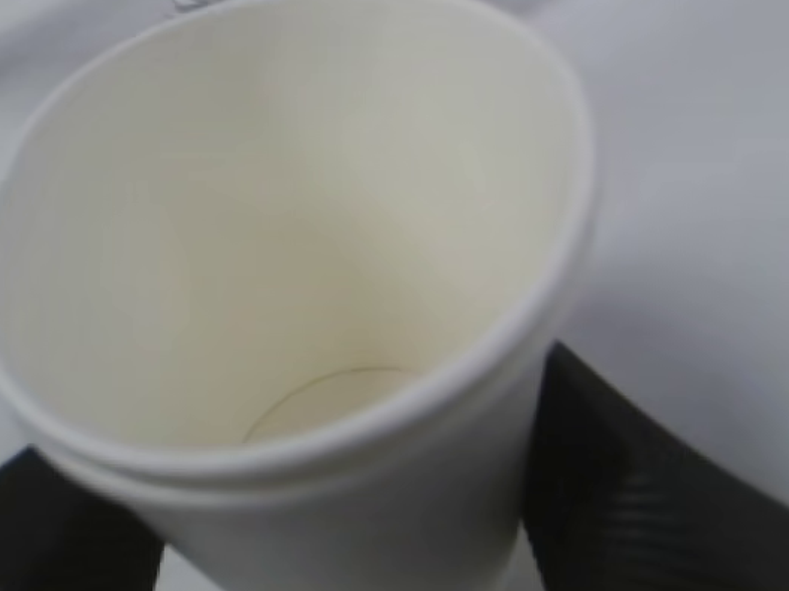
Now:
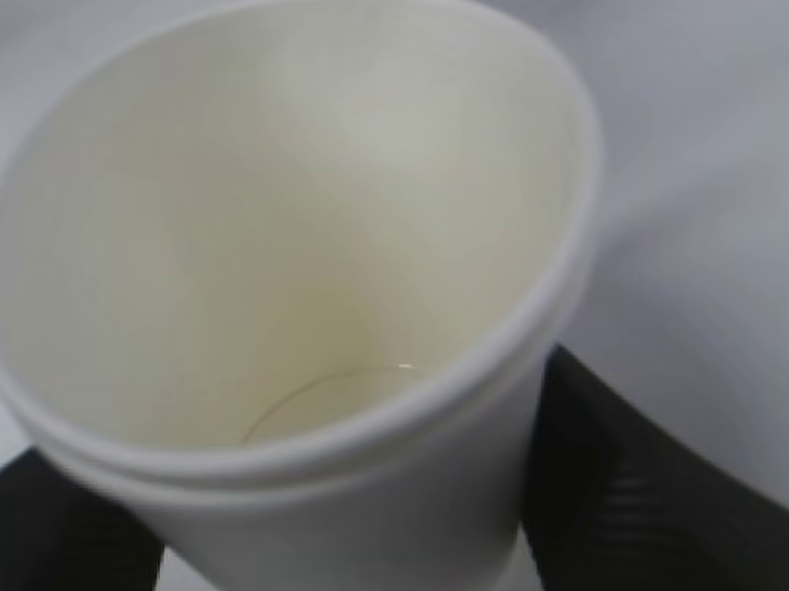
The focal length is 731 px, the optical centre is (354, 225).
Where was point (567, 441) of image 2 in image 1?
on the gripper
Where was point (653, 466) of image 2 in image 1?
on the gripper
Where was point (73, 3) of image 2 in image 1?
out of view
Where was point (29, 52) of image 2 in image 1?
out of view
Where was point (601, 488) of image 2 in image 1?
on the gripper
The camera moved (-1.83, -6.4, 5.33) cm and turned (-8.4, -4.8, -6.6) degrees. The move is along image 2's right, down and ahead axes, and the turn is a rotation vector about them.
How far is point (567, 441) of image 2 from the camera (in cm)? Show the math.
Same point in image 1: it moves with the camera, so can't triangulate
Depth ≈ 9.9 cm
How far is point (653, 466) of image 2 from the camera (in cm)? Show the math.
Same point in image 1: it moves with the camera, so can't triangulate
Depth ≈ 8.2 cm
